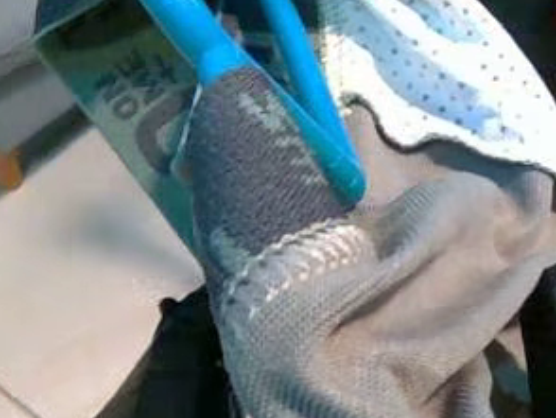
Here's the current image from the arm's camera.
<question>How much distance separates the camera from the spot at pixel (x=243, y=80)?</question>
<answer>8.5 centimeters</answer>
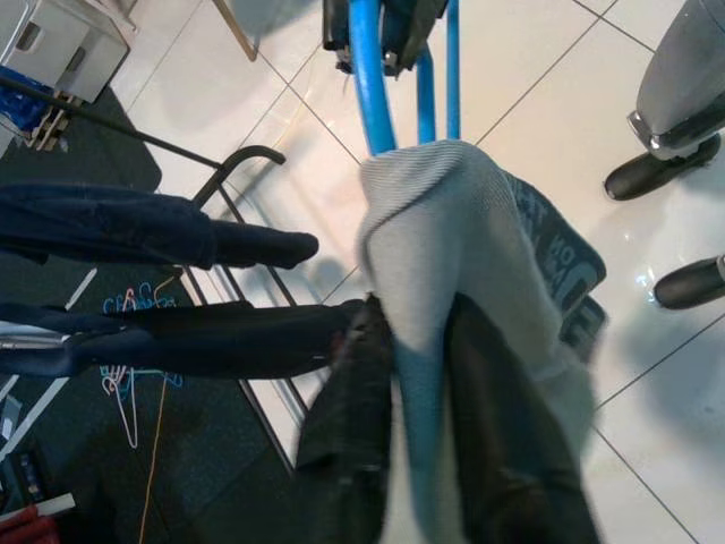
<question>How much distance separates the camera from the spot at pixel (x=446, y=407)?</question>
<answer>8.4 centimeters</answer>
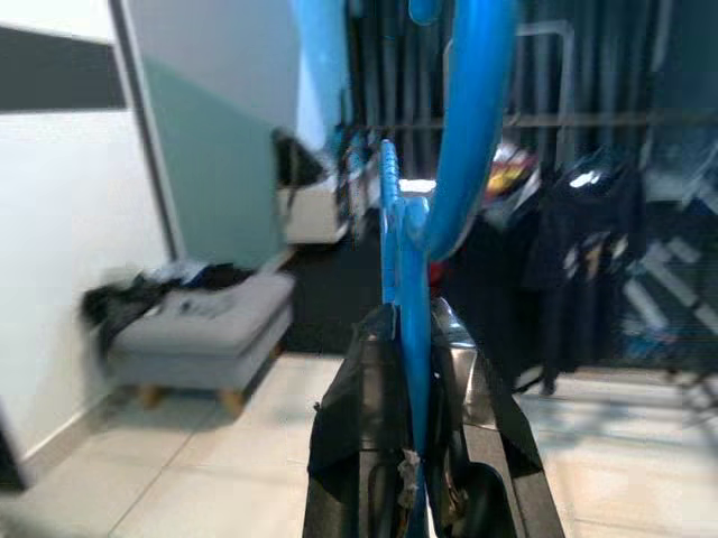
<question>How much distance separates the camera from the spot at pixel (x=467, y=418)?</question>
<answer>6.7 centimeters</answer>
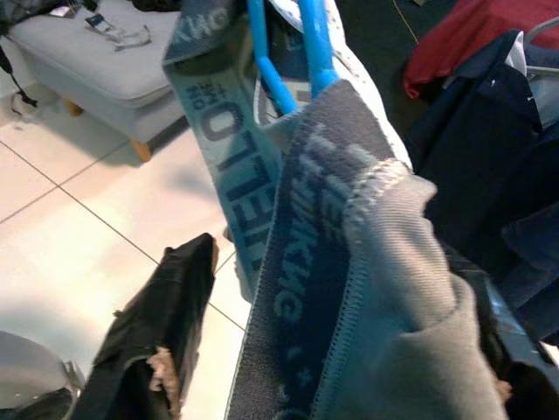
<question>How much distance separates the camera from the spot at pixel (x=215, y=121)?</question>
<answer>13.8 centimeters</answer>
